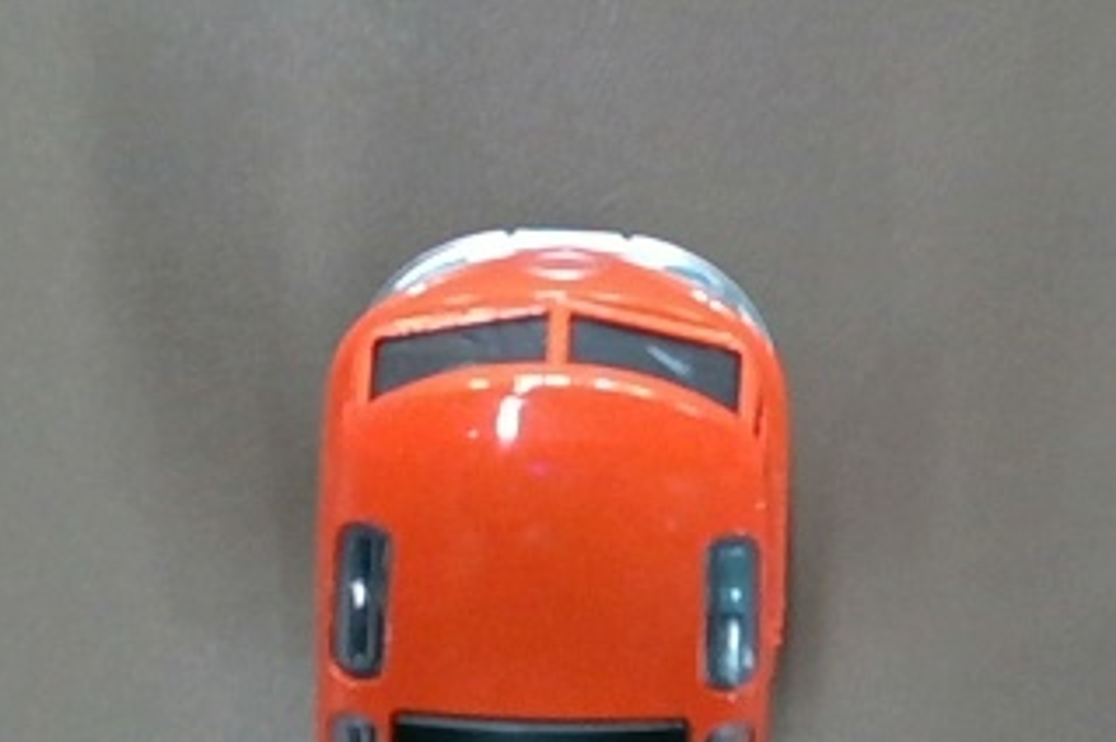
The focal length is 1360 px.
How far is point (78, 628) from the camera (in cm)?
17.3
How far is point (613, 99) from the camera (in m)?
0.170
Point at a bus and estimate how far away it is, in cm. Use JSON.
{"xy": [554, 502], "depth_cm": 11.8}
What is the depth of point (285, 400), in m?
0.172
